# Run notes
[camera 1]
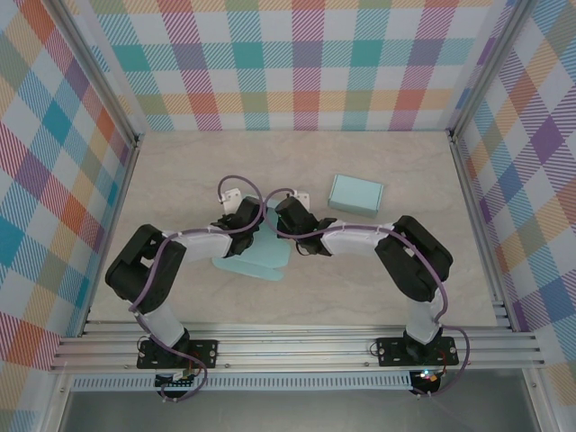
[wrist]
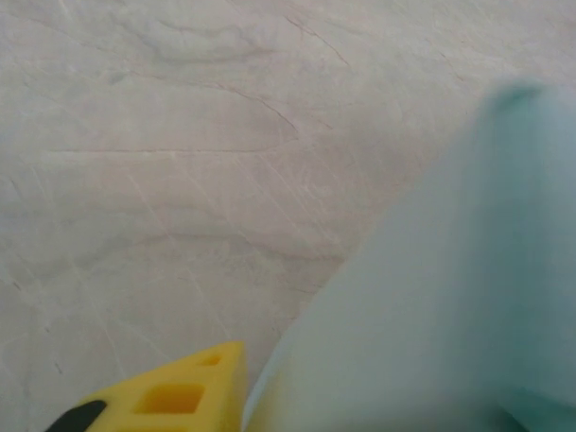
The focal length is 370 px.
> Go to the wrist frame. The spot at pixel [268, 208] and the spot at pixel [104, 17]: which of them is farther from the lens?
That's the spot at pixel [104, 17].
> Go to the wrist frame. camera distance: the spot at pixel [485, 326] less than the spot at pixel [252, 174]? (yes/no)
yes
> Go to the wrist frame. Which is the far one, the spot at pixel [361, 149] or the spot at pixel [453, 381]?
The spot at pixel [361, 149], by depth.
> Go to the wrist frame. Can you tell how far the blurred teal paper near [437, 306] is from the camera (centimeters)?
Somewhere near 14.7 cm.
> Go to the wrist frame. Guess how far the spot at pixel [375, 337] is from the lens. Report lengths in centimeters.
It's 14.2 cm away.
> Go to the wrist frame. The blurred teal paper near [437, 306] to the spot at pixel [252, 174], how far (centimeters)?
That's roughly 9.7 cm.
